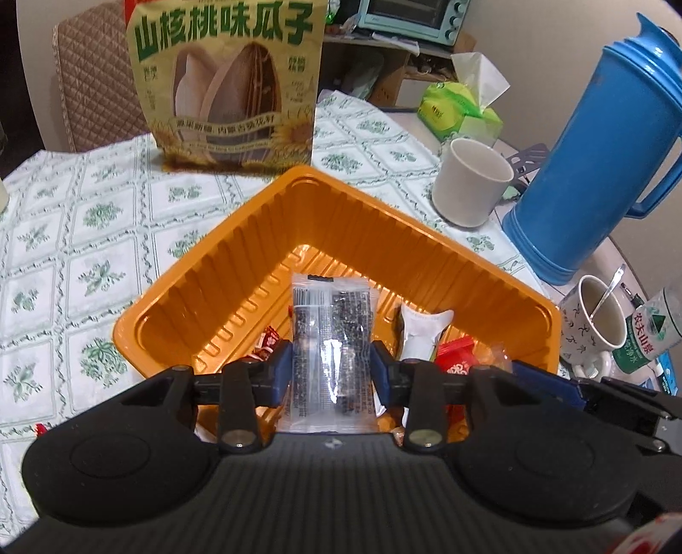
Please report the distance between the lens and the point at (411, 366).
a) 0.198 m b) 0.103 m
b) 0.103 m
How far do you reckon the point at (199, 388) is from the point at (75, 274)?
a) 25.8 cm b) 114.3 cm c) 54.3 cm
a) 25.8 cm
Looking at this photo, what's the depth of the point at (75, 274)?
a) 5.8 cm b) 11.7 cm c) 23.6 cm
c) 23.6 cm
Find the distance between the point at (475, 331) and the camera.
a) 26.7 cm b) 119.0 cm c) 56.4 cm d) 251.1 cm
a) 26.7 cm
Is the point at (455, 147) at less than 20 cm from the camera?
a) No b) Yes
a) No
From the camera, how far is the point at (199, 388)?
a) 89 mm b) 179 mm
a) 89 mm
